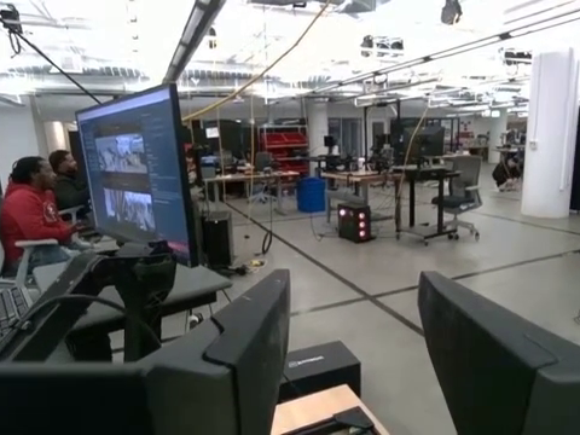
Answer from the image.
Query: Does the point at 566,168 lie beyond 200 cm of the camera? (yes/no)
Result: Yes.
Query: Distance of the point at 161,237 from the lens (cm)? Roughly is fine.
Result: That's 104 cm.
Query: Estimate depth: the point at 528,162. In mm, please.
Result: I'd estimate 5577 mm.
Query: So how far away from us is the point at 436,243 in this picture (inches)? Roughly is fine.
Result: About 195 in.
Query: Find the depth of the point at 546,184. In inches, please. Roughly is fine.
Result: Depth: 216 in.
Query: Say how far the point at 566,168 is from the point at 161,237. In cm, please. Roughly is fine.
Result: Close to 612 cm.
